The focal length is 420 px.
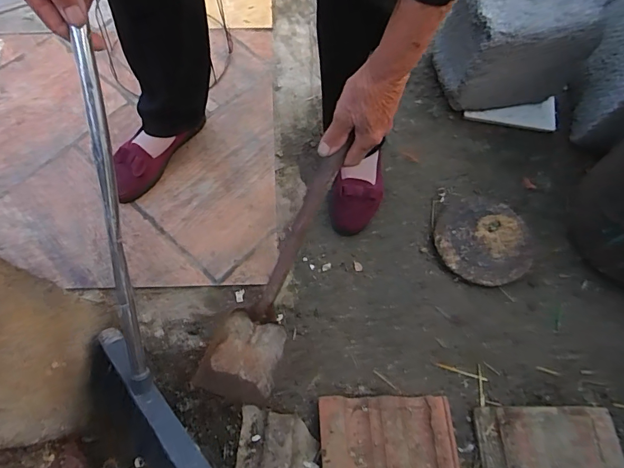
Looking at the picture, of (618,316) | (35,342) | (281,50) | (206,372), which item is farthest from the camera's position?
(281,50)

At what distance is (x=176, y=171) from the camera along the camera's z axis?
0.775 m

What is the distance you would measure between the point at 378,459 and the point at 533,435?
0.247m

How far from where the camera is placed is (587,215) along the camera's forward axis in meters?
0.779

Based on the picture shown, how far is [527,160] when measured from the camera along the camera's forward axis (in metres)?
0.882

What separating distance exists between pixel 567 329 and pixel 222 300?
0.604 meters

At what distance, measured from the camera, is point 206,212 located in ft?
2.491

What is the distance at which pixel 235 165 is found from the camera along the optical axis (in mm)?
800

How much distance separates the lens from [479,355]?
2.426 feet

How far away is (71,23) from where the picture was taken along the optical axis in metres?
0.338

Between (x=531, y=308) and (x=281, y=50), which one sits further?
(x=281, y=50)

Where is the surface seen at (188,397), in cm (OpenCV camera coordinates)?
(-19.9, 26.2, 65.3)

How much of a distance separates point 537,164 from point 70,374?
0.911 meters

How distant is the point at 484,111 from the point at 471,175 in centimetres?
14.4

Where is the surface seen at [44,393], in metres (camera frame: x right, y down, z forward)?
(-0.328, 0.196, 0.483)

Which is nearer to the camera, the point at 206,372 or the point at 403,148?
the point at 206,372

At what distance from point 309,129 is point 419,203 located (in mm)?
267

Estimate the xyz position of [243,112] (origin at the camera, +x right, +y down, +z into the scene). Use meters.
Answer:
(-0.144, -0.249, 0.847)

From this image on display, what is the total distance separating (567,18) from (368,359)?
0.665 meters

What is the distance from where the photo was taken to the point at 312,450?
64.0cm

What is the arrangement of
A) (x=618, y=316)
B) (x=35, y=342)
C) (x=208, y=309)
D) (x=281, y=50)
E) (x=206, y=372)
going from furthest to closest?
1. (x=281, y=50)
2. (x=618, y=316)
3. (x=208, y=309)
4. (x=206, y=372)
5. (x=35, y=342)

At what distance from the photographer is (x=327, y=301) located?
0.746m
